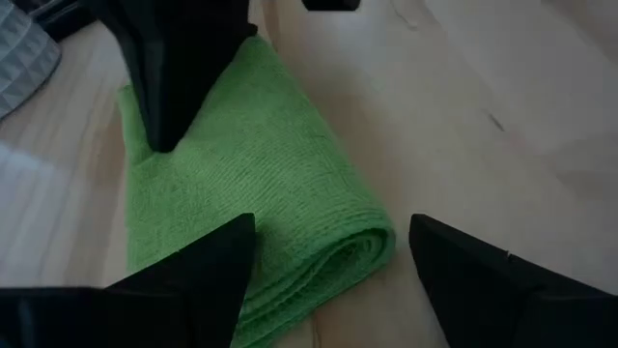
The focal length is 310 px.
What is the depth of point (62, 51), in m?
0.367
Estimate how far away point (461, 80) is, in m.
0.140
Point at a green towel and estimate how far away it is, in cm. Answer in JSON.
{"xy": [256, 162], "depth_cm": 12.6}
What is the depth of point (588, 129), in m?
0.109
